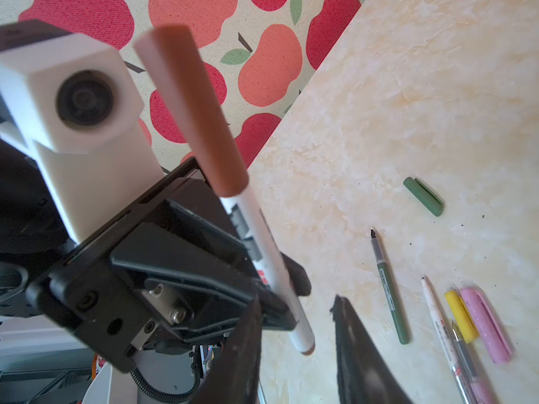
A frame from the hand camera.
What lateral offset separates the uncapped dark green pen from the gripper's fingertips (cm)? -> right: 11.1
What lateral offset separates the loose dark green cap from the gripper's fingertips (cm)? -> right: 15.7
Report the distance the loose dark green cap lies ahead of the fingertips along the gripper's heading. (Unit: cm) Number only. -> 19.8
What's the along-axis gap between the gripper tips and the uncapped dark green pen (cm)? Number only. -> 14.1
